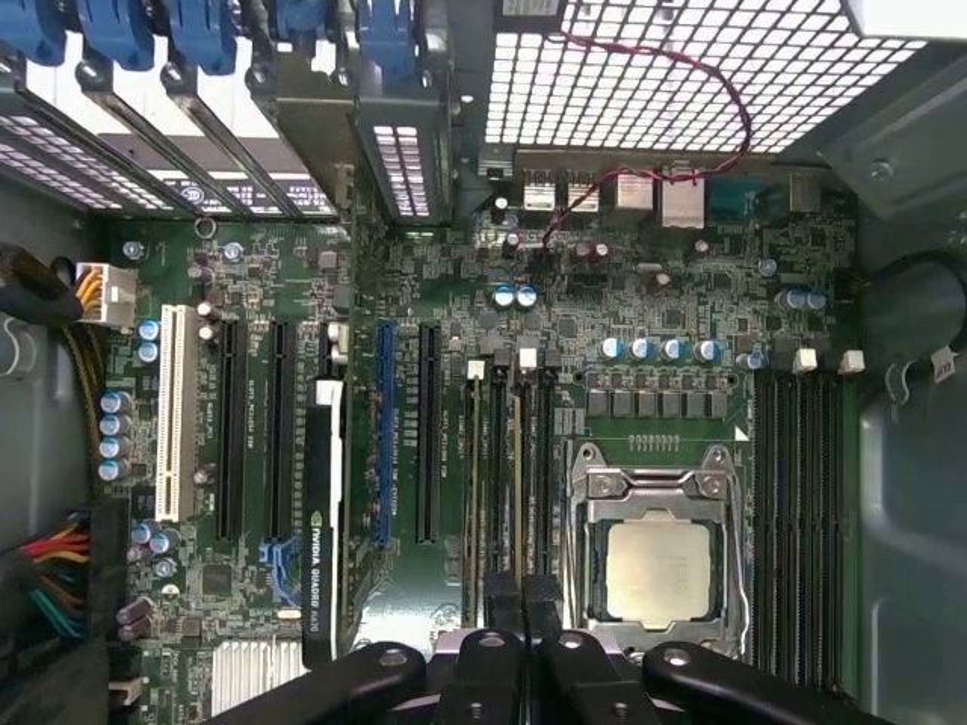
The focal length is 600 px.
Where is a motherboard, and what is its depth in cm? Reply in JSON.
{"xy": [370, 419], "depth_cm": 21.3}
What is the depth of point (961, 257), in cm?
20.7
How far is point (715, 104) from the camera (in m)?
0.185
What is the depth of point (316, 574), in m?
0.181
